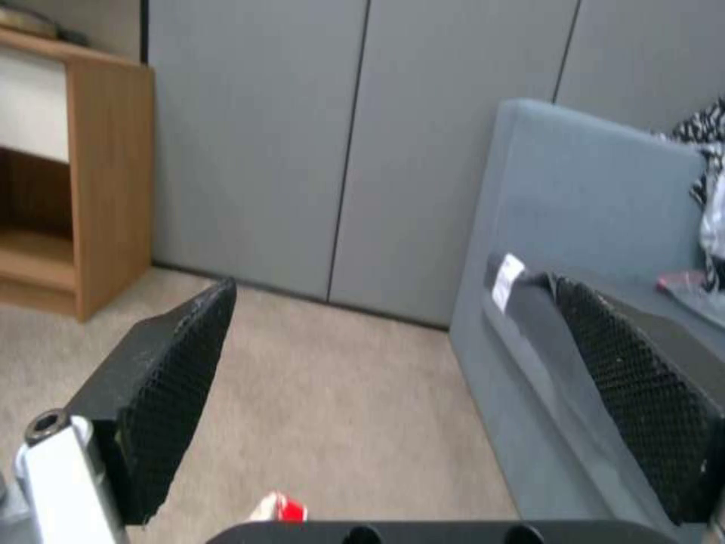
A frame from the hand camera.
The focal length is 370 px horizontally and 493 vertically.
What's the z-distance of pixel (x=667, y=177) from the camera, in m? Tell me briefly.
The camera sees pixel (x=667, y=177) at a depth of 1.006 metres.

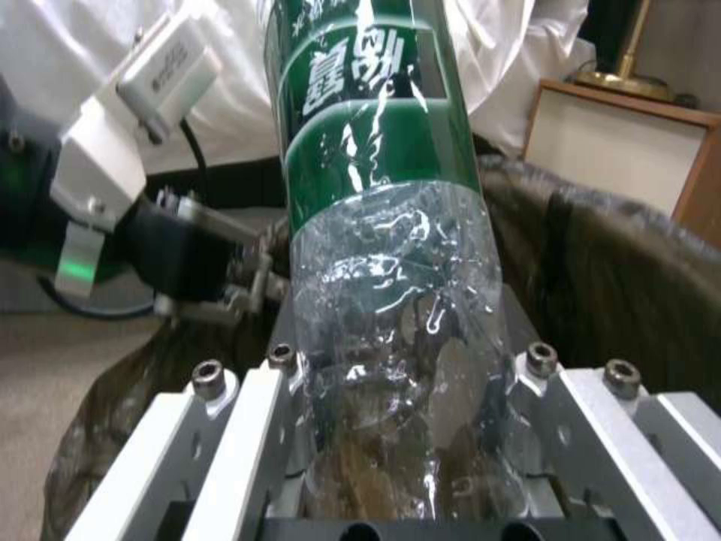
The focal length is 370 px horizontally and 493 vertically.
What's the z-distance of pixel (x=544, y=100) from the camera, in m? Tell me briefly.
The camera sees pixel (x=544, y=100) at a depth of 0.908 metres.

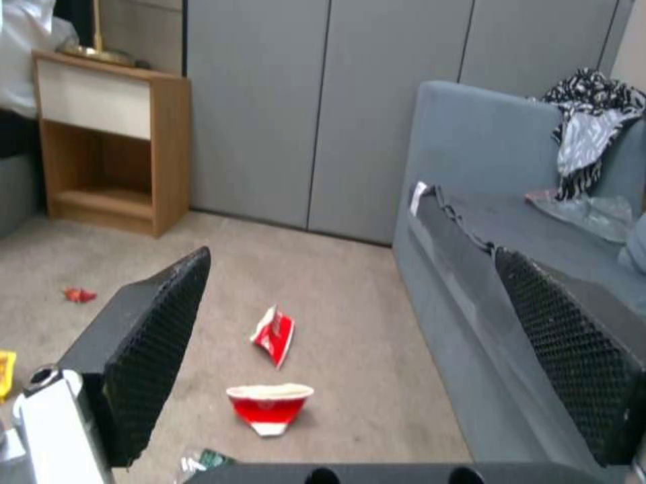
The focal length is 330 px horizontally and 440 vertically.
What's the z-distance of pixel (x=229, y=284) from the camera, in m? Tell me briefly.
The camera sees pixel (x=229, y=284) at a depth of 1.094 metres.

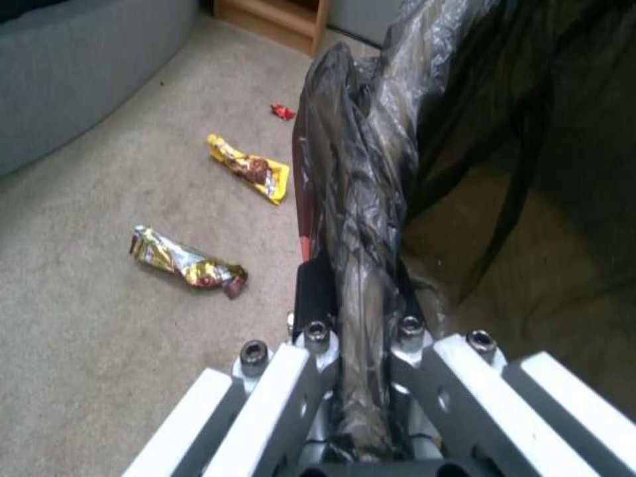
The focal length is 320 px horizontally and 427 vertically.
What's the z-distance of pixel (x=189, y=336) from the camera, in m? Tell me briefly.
The camera sees pixel (x=189, y=336) at a depth of 0.521 metres.

